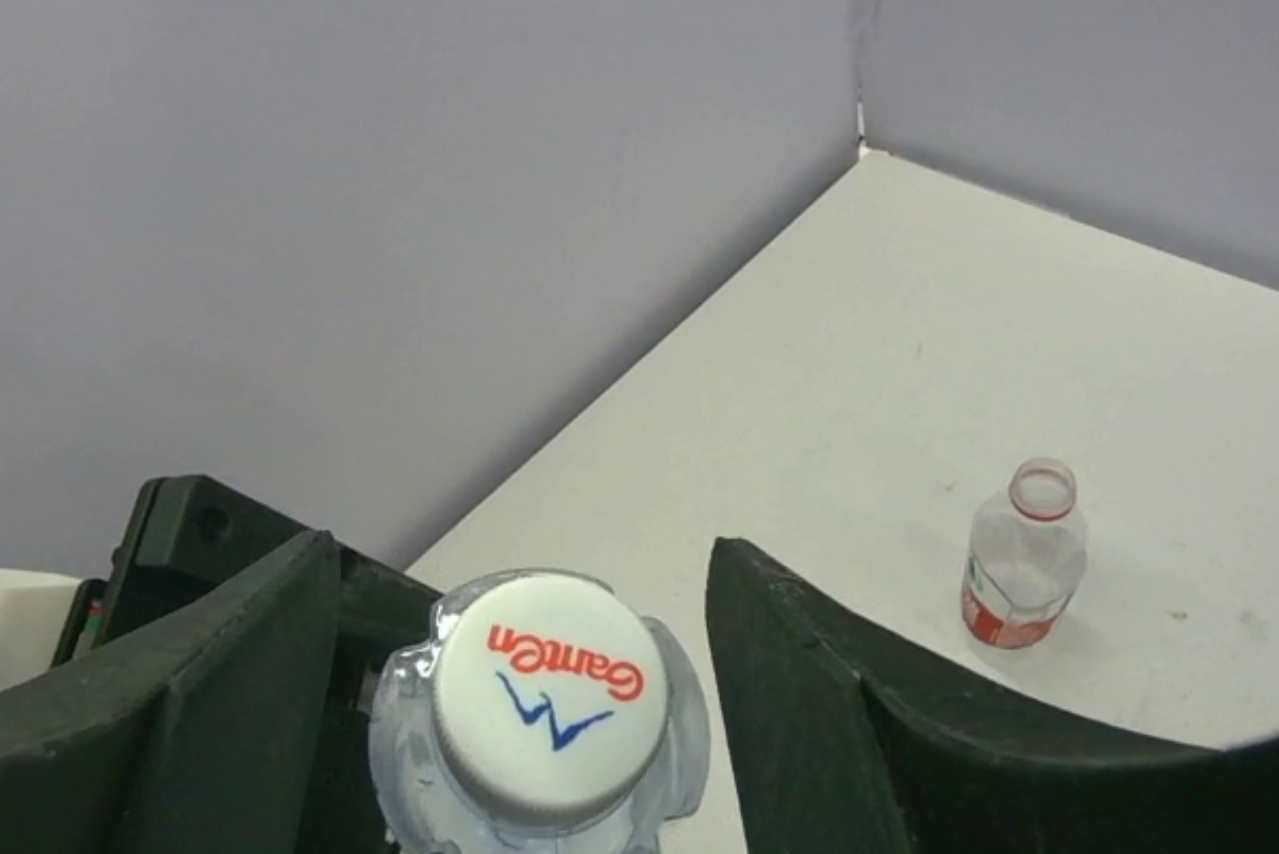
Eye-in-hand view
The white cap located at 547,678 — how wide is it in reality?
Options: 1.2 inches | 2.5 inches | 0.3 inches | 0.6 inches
1.2 inches
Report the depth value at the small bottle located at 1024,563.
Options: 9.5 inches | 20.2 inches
20.2 inches
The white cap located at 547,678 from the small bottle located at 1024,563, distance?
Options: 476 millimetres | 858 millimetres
476 millimetres
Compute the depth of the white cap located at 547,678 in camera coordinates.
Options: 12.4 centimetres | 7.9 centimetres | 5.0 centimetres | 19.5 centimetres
12.4 centimetres
